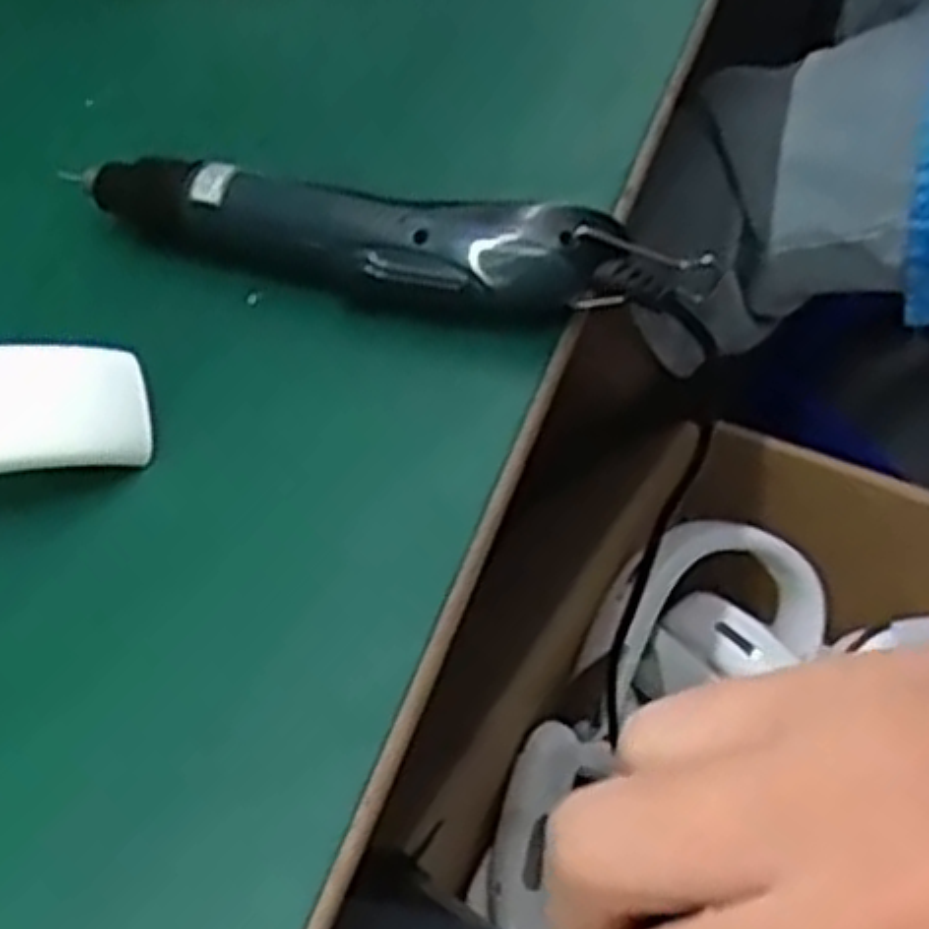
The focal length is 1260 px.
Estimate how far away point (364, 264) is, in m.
0.457
